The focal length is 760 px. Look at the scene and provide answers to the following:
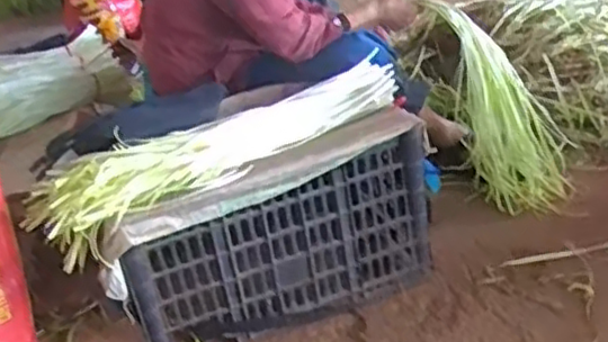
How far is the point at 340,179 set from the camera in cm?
120.0

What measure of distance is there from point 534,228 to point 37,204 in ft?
2.907

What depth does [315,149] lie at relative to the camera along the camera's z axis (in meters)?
1.211

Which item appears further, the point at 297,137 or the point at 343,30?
the point at 343,30

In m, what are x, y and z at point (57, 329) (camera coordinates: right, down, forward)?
(-0.437, 0.281, 1.376)

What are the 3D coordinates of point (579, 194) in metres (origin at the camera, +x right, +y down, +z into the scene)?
(0.558, 0.047, 1.522)

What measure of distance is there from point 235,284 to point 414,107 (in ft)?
1.755

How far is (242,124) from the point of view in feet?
4.004

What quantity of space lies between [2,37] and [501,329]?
2.092 meters

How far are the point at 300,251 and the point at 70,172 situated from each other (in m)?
0.369

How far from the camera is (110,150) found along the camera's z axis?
1114mm

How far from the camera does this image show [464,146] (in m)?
1.637

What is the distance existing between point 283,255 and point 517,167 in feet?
1.909

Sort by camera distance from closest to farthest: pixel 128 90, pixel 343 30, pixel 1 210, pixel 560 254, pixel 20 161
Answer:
1. pixel 1 210
2. pixel 560 254
3. pixel 343 30
4. pixel 20 161
5. pixel 128 90

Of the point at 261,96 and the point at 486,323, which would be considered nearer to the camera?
the point at 486,323

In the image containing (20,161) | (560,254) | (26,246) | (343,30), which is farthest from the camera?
(20,161)

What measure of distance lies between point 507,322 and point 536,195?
0.405 metres

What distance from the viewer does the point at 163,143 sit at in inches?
45.76

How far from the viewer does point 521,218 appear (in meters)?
1.467

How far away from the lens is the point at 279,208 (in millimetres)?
1180

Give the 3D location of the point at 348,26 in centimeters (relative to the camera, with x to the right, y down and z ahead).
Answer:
(8.9, -28.8, 150.8)

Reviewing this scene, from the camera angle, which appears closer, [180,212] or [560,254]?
[180,212]

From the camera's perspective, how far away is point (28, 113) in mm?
1663
